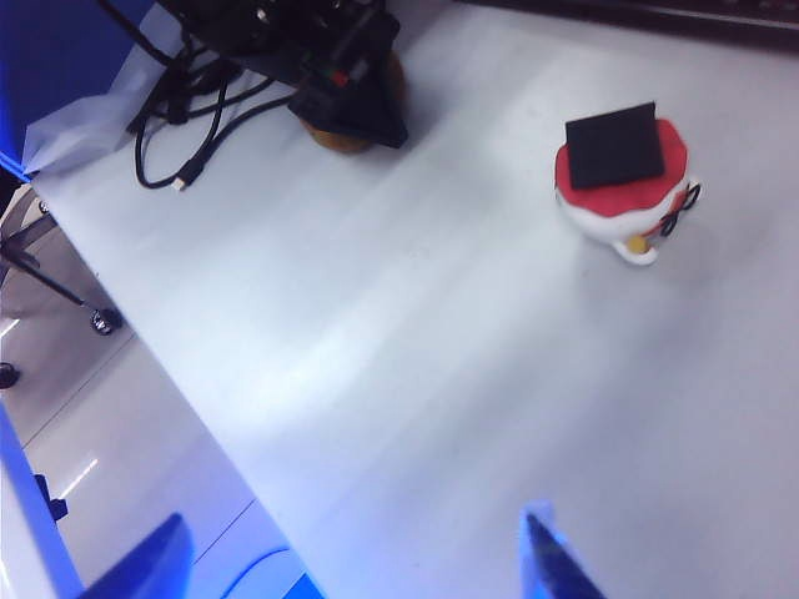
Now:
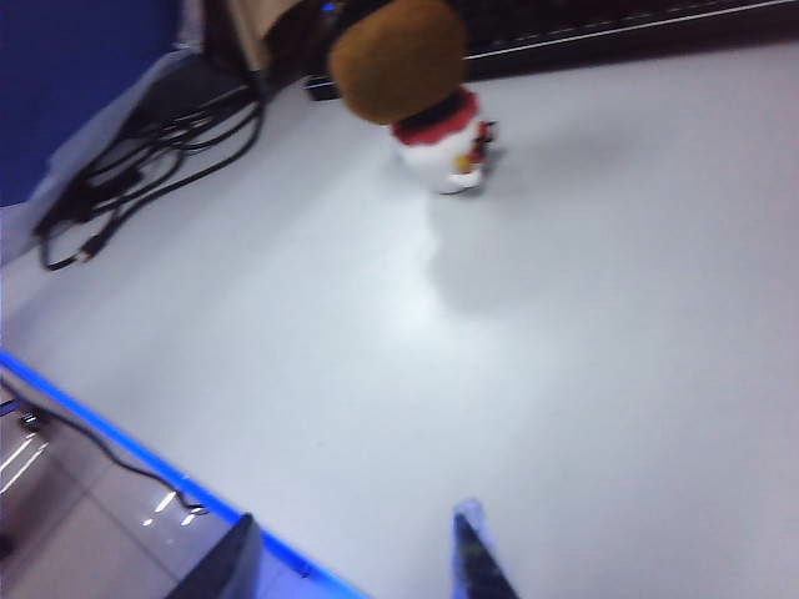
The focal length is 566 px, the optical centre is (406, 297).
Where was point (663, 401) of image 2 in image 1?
out of view
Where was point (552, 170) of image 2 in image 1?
[757, 258]
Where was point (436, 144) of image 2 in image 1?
[612, 217]
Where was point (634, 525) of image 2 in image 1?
out of view
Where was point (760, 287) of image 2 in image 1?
out of view
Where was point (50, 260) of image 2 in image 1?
[146, 175]
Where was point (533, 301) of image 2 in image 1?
[690, 473]
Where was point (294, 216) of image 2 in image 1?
[412, 208]
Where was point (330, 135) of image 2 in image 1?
[467, 77]
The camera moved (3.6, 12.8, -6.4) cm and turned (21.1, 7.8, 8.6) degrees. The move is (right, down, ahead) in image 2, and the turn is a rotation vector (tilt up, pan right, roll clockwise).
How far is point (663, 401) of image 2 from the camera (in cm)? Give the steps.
Same point in image 1: out of view, so can't triangulate
Estimated depth ≈ 20.6 cm
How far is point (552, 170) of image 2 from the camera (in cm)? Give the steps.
Same point in image 1: (757, 258)
Lens distortion: small
Corrected for the turn = (757, 258) rotated by (-21.1, -7.8, -8.6) degrees = (671, 421)
Shift in y = 421 − 170 = 251 px
Pixels from centre = 421 − 297 = 124 px
Depth = (focal length × move down − pixels from centre × move ahead) ÷ shift = (566 × 12.8 − 124 × (-6.4)) ÷ 251 = (7244.8 − (-793.6)) ÷ 251 = 8038.4 ÷ 251 = 32.0 cm
